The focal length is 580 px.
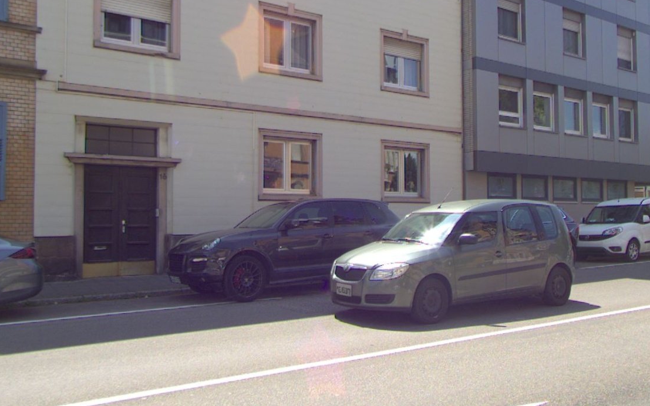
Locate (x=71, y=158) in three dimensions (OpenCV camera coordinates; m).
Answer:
(-5.25, -0.89, 11.81)

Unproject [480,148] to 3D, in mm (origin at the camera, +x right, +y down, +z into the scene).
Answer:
(4834, -1626, 18109)

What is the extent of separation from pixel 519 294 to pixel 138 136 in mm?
9541

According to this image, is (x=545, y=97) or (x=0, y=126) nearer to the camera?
(x=0, y=126)

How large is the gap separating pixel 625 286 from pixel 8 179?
11598mm

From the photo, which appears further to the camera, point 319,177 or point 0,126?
point 319,177

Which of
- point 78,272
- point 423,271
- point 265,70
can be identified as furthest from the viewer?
point 265,70

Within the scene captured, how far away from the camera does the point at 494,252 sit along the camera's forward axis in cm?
814

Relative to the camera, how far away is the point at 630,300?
891 cm

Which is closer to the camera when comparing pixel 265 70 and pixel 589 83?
pixel 265 70

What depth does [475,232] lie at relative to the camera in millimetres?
8354

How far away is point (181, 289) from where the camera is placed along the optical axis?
34.8 feet

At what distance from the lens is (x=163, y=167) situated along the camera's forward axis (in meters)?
12.9

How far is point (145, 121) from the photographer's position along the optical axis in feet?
41.7

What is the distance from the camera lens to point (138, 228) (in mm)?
12786

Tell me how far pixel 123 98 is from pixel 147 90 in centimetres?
55

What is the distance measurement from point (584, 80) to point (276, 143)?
39.2 ft

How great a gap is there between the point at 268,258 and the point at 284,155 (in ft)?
17.5

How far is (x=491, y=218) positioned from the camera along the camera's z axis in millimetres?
8918

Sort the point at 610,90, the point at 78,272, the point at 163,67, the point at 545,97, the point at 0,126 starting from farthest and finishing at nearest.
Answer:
the point at 610,90
the point at 545,97
the point at 163,67
the point at 78,272
the point at 0,126

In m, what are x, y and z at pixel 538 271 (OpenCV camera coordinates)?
(3.14, 0.96, 8.65)

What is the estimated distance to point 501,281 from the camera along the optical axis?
26.9 feet

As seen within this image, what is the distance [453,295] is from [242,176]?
7.36 meters
